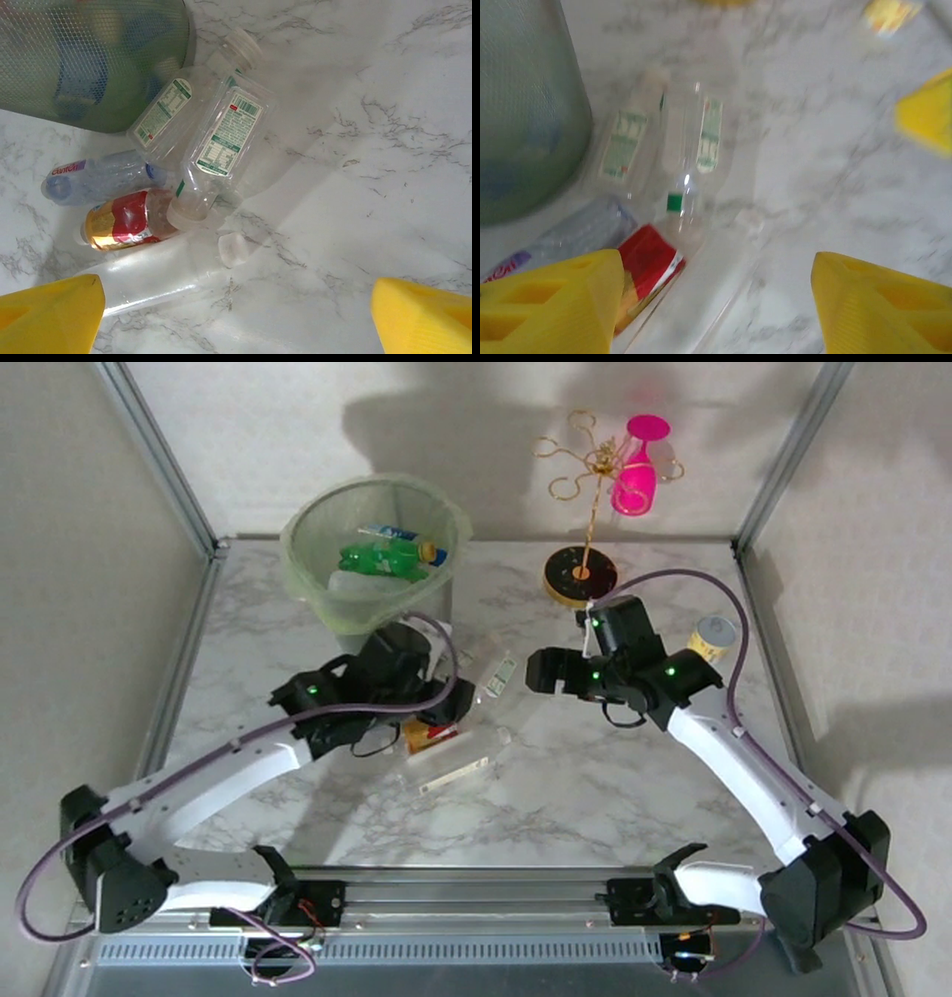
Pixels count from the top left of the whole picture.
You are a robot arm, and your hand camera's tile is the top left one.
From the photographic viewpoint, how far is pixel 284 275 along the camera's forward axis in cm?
28.1

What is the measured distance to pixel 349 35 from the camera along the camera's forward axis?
0.283 m

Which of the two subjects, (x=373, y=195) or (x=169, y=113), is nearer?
(x=373, y=195)

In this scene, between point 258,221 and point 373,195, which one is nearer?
point 373,195

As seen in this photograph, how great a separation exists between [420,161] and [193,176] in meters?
0.200

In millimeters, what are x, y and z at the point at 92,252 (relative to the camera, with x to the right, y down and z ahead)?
(-192, 99, 389)

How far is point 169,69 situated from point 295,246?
0.234 m

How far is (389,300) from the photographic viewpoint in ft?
0.273

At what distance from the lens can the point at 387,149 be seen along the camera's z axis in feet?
0.843

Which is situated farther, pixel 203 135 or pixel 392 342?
pixel 203 135

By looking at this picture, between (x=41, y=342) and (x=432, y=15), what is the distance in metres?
0.342

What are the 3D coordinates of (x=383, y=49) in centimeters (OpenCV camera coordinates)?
(13.8, -12.2, 26.8)

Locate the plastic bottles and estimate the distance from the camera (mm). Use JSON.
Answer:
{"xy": [221, 141], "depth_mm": 250}

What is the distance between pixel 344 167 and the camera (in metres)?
0.270

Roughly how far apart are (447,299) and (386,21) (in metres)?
0.279

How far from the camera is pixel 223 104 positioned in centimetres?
24.0

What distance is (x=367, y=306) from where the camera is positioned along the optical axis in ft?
0.816

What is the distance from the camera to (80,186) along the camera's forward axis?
34.7cm
